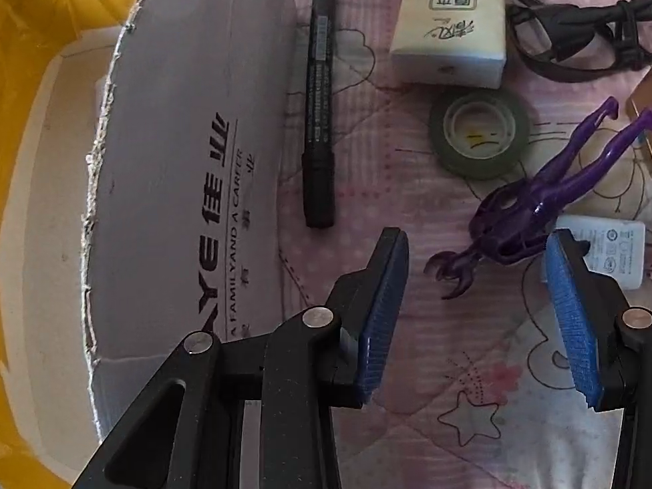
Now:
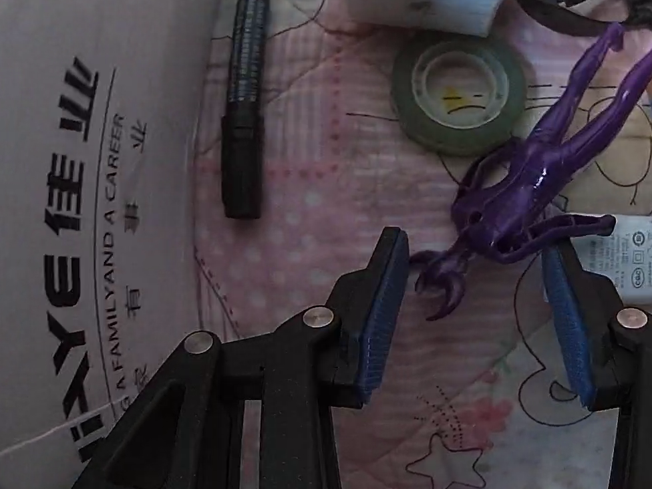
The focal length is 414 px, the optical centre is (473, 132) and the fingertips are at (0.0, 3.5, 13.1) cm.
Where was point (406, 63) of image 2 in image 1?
[439, 112]
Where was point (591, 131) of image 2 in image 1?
[582, 175]
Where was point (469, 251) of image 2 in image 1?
[480, 253]
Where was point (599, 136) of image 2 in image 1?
[588, 179]
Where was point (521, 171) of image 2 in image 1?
[526, 200]
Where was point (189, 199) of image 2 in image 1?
[277, 213]
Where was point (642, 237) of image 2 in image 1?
[615, 234]
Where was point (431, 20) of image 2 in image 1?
[456, 78]
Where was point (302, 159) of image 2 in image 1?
[363, 184]
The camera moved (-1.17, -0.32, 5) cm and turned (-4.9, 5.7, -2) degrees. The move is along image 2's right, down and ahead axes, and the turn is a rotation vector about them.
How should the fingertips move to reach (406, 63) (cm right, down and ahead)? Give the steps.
Same point in image 1: (439, 112)
Lens distortion: too large to triangulate
Depth ≈ 14.1 cm
Right of the camera = (x - centre x) · depth / focal length = (406 - 473) · 14.1 / 414 = -2.3 cm
Down from the camera = (y - centre y) · depth / focal length = (63 - 132) · 14.1 / 414 = -2.4 cm
From the fingertips = (right, down, depth) - fingertips = (-2.3, -2.4, 14.1) - (0.0, 3.5, 13.1) = (-2.3, -5.9, 1.0) cm
Between the fingers? no
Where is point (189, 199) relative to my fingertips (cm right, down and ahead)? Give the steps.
Same point in image 1: (277, 213)
Lens distortion: too large to triangulate
Depth ≈ 11.2 cm
Right of the camera ≈ -9.4 cm
Down from the camera ≈ 2.2 cm
From the fingertips = (right, down, depth) - fingertips = (-9.4, 2.2, 11.2) - (0.0, 3.5, 13.1) = (-9.4, -1.3, -1.9) cm
Between the fingers? no
